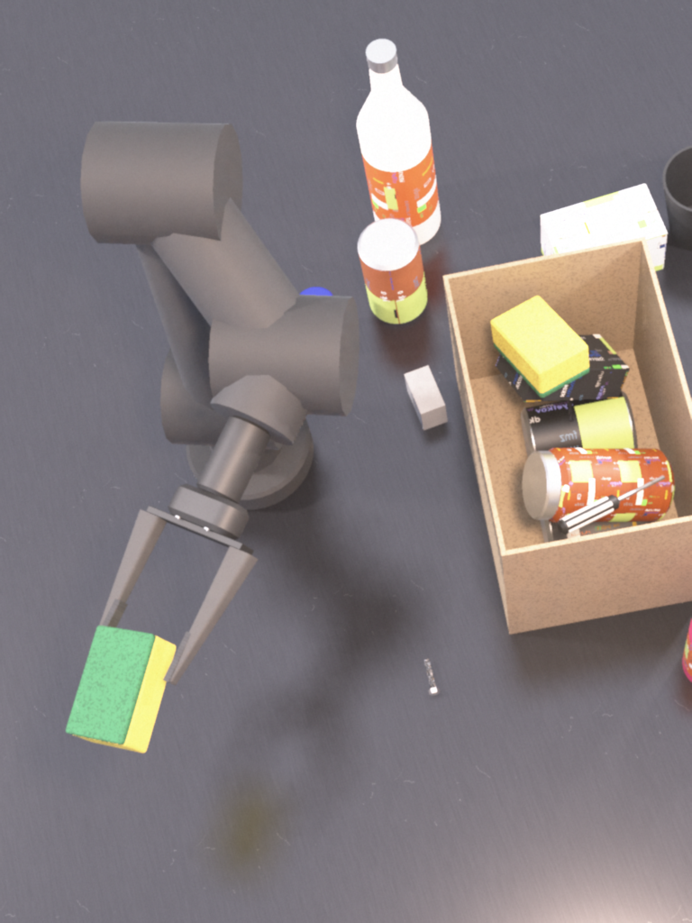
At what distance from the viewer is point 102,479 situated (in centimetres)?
173.1

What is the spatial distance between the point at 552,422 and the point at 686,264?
287 millimetres

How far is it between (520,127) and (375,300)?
307 millimetres

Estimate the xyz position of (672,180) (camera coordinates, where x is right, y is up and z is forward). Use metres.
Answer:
(0.361, 0.310, 1.723)

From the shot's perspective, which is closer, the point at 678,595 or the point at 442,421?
the point at 678,595

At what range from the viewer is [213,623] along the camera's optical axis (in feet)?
4.25

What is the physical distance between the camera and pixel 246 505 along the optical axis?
1.68 m

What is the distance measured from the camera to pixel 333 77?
1.93 metres

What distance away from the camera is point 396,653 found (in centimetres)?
160.4

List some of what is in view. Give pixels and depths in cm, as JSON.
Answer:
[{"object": "bolt", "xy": [431, 678], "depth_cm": 158.1}, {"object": "can", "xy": [393, 270], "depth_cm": 166.1}]

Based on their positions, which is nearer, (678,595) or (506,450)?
(678,595)

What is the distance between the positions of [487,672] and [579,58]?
0.78 m

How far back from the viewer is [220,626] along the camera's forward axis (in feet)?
5.38

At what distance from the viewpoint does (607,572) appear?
1479mm

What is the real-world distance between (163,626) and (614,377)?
21.13 inches

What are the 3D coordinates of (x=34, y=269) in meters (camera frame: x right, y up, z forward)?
(-0.371, 0.229, 1.862)

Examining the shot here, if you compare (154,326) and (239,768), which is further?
(154,326)

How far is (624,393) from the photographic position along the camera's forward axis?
162.2 cm
